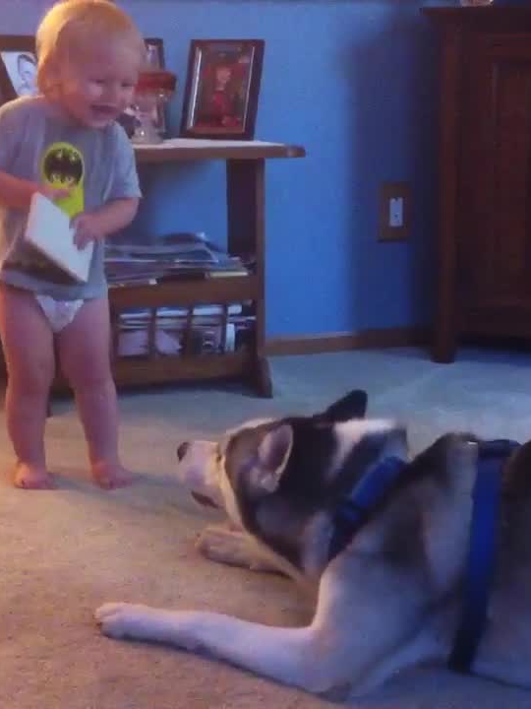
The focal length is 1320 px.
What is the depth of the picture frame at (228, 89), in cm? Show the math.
Edges: (223, 39), (224, 139)
Physical size ≈ 25.1 cm
Apparent size = √((224 - 223)² + (139 - 39)²) = 100 px
Distance = focal length × physical size / apparent size = 1320 × 25.1 / 100 = 331.3 cm
